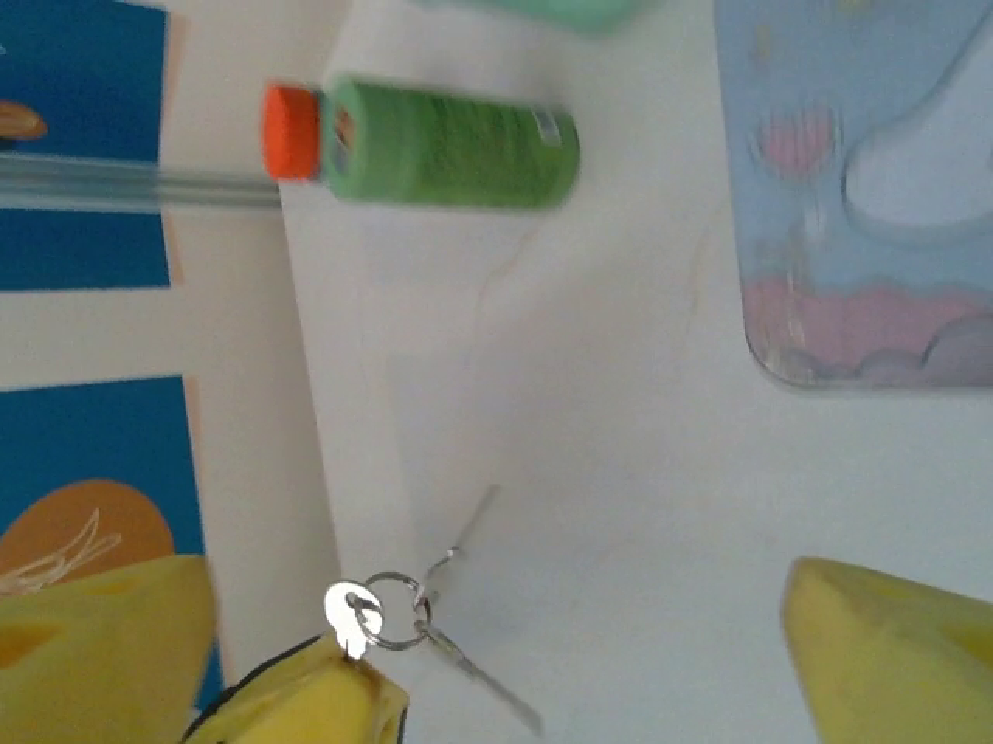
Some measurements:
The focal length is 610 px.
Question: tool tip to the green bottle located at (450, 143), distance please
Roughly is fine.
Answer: 0.20 m.

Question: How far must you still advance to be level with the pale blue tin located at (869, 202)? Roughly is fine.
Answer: 0.04 m.

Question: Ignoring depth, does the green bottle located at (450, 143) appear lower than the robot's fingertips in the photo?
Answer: No.

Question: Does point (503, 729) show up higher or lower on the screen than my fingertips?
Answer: Lower.

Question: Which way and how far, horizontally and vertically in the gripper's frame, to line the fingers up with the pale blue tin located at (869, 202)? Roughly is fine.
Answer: Right 0.07 m, up 0.05 m.

